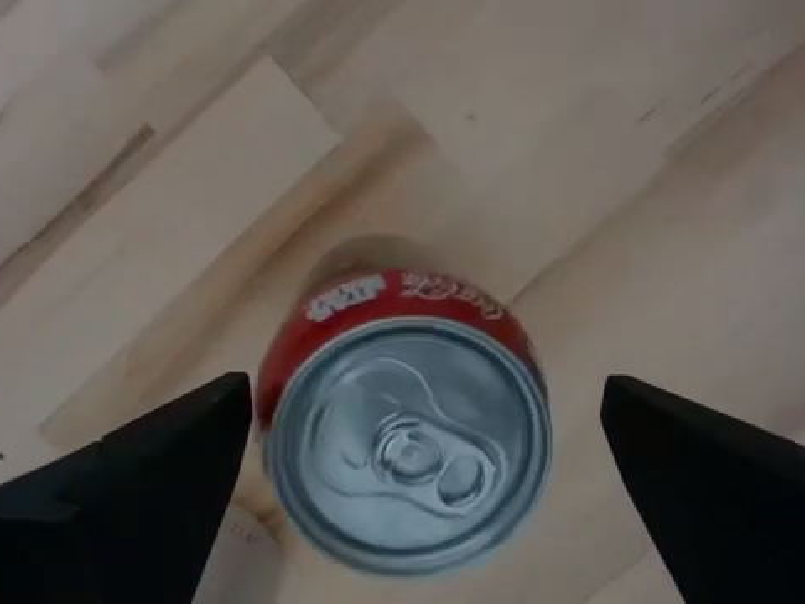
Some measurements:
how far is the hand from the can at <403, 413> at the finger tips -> The gap from the gripper tips to the can at <403, 413> is around 0.7cm.
